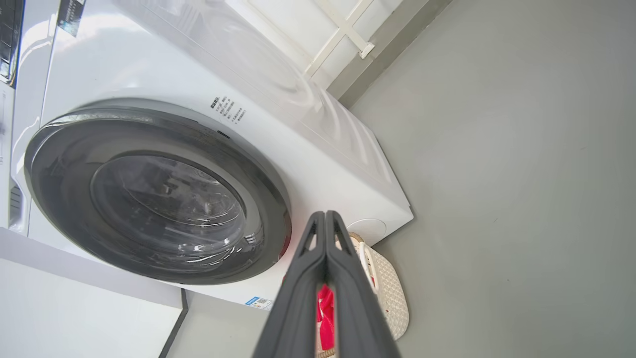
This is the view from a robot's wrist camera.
1. Does point x=454, y=269 appear closer to the camera than point x=87, y=119 in this picture? Write 1 for yes and 0 for no.
0
2. I'd like the distance from the camera to the basket at pixel x=390, y=293. Tell me briefly.
Roughly 45.9 centimeters from the viewpoint.
3. Quick one: depth of point x=560, y=200? Tell me briefly.
Around 39.7 centimeters.
